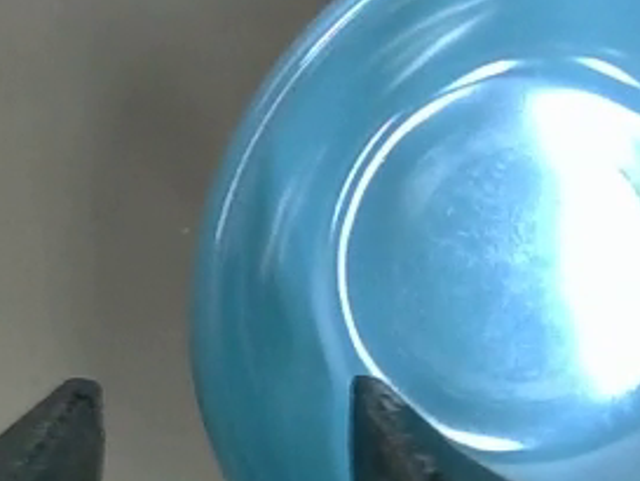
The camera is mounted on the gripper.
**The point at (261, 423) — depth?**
It's 0.144 m away.

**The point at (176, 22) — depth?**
It's 0.216 m away.

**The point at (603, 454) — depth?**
It's 0.176 m away.

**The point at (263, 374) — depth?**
It's 0.147 m away.

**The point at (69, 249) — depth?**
It's 0.225 m away.

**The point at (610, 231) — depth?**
It's 0.173 m away.

